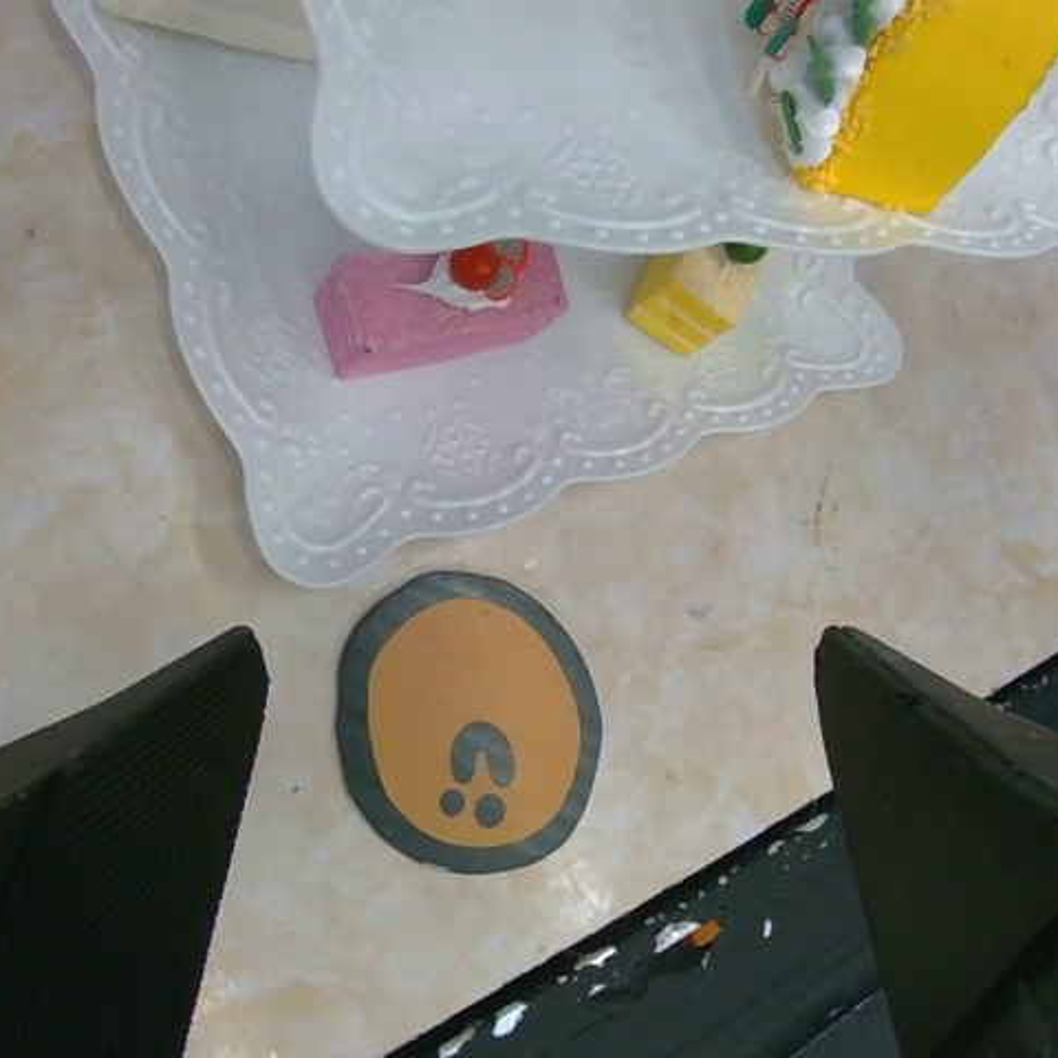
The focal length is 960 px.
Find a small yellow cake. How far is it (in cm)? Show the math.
Location: (697, 285)
Opposite edges: (645, 274), (739, 317)
Size in pixels = sqrt((739 - 645)^2 + (317 - 274)^2) = 103 px
Physical size ≈ 3.4 cm
Distance from the camera = focal length * physical size / size in pixels = 960 * 3.4 / 103 = 31.7 cm
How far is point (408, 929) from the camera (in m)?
0.270
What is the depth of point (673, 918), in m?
0.305
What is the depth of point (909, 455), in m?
0.380
